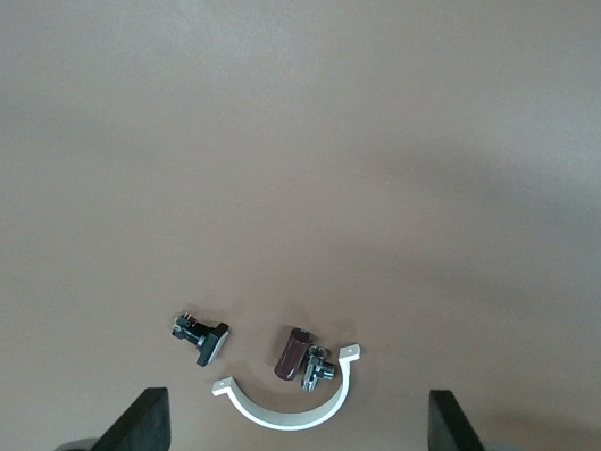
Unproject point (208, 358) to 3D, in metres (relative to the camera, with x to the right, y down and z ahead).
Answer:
(-0.113, 0.164, 0.540)

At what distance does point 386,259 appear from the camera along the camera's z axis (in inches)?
20.22

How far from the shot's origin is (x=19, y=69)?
19.42 inches

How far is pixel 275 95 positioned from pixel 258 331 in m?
0.284

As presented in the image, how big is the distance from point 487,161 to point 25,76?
0.507 m

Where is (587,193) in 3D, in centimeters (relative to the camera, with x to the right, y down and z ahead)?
(31.9, -3.6, 47.0)

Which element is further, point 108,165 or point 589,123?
point 108,165

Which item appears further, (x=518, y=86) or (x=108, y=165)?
(x=108, y=165)

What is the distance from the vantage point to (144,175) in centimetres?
51.3

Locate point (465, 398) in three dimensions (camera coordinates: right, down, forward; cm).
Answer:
(21.7, 22.8, 55.7)

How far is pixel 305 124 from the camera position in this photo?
480 millimetres

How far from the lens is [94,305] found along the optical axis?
1.862ft

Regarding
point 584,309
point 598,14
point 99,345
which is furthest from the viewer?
point 99,345

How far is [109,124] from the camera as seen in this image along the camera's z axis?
0.501 m

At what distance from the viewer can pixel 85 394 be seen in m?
0.609

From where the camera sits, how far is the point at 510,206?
1.582ft

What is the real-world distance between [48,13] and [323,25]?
28.2cm

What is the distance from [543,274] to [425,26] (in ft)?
1.013

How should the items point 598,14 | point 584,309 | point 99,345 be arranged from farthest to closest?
point 99,345
point 584,309
point 598,14

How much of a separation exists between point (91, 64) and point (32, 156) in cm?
12.9

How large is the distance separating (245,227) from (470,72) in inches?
11.64

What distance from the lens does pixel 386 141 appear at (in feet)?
1.563
